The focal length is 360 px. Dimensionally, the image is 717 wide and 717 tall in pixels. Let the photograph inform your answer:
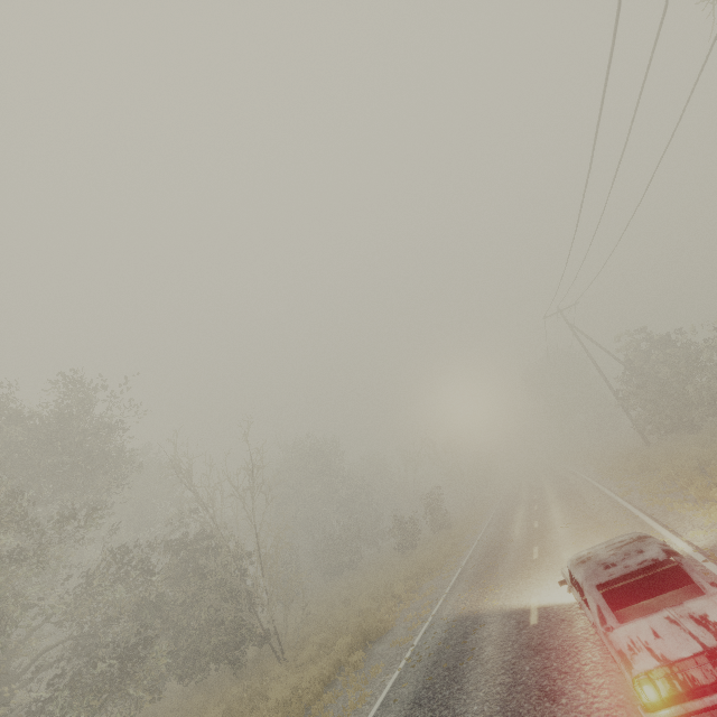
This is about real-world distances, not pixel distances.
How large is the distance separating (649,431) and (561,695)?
26916mm

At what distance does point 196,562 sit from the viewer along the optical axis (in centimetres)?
1711

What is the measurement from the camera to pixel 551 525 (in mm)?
15508

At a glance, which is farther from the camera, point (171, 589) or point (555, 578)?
point (171, 589)

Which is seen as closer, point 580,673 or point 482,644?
point 580,673

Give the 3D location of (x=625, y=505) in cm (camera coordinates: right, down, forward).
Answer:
(1038, 572, 1392)

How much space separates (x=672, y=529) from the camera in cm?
1007

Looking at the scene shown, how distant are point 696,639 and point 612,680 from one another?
81.2 inches

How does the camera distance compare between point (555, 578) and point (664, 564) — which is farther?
point (555, 578)

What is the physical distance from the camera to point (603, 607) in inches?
191

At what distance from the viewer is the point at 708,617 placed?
13.4 ft

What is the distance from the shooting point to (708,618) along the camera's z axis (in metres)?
4.07

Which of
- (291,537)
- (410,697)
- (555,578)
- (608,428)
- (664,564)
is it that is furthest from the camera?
(608,428)

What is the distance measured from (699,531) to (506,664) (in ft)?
20.7

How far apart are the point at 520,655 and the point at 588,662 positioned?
1.45 m

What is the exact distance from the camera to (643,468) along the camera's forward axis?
19391mm

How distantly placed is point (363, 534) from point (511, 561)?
27.5 metres

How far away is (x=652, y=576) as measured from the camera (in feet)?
18.2

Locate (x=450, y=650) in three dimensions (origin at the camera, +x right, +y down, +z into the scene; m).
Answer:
(2.19, 6.91, 8.49)

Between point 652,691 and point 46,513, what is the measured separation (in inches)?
922

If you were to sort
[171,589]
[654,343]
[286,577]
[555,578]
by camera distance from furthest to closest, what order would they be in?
[286,577] → [654,343] → [171,589] → [555,578]
